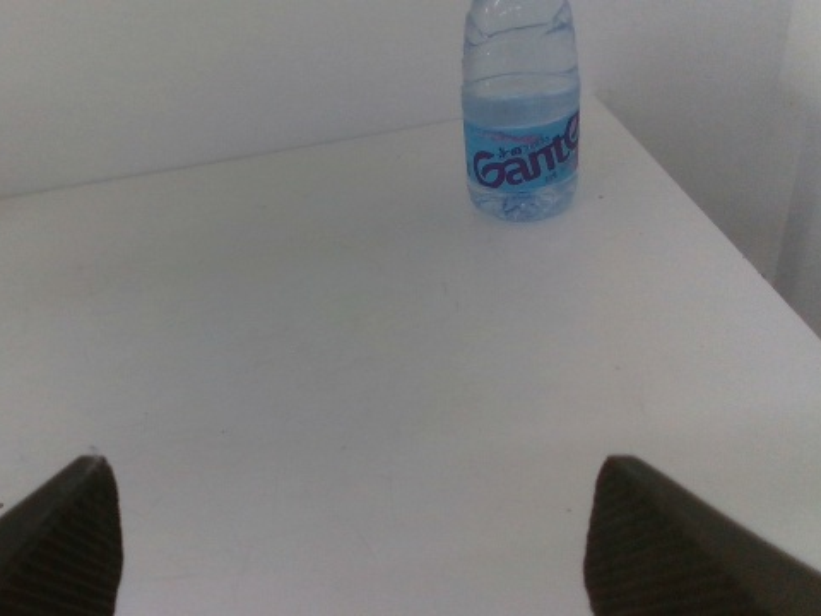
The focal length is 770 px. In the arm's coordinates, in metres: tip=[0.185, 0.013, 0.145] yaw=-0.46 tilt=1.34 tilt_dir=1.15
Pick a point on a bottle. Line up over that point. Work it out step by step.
Bottle: pixel (520, 59)
Going straight down, the gripper lands: below the image
Offset right in the image ~ 0.098 m
Offset up in the image ~ 0.338 m
Image right, in the arm's axes = (cos(yaw), sin(yaw)) = (cos(-0.46), sin(-0.46)) = (0.896, -0.444)
Image up, in the arm's axes = (-sin(yaw), cos(yaw)) = (0.444, 0.896)
Move = offset right * image right + offset up * image up = 0.098 * (0.896, -0.444) + 0.338 * (0.444, 0.896) = (0.238, 0.259) m
Target = tip + move = (0.185, 0.013) + (0.238, 0.259) = (0.423, 0.272) m
Distance to move = sqrt(0.238**2 + 0.259**2) = 0.352 m
Lined up to begin with (within 0.02 m)? 0.352 >= 0.02, so no
